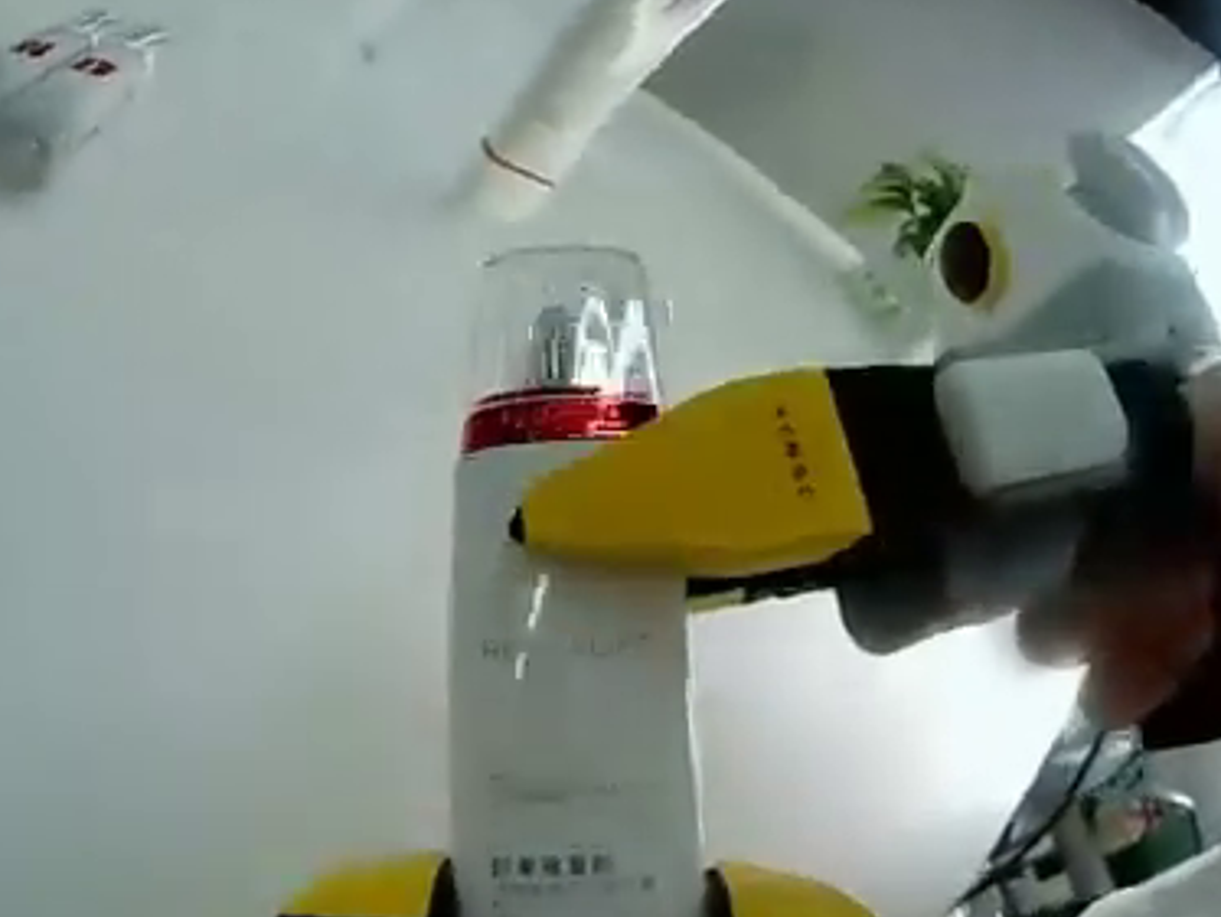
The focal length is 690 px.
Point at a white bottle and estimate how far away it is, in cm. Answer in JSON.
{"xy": [579, 866], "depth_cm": 8.8}
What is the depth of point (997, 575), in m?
0.10
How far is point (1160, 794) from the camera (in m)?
1.06
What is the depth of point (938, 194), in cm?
87.9
